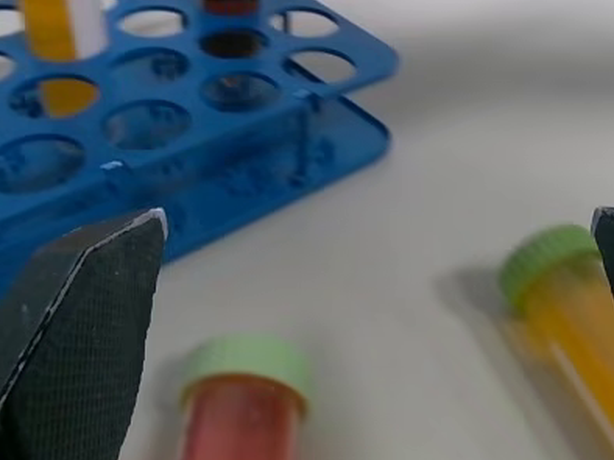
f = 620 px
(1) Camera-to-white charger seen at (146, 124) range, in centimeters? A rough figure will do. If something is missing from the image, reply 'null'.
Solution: null
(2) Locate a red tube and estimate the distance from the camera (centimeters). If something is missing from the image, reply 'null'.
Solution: (228, 454), 14 centimeters
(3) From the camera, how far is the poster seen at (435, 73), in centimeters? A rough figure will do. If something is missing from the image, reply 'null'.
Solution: null
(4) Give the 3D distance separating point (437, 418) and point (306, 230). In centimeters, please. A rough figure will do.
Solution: 8
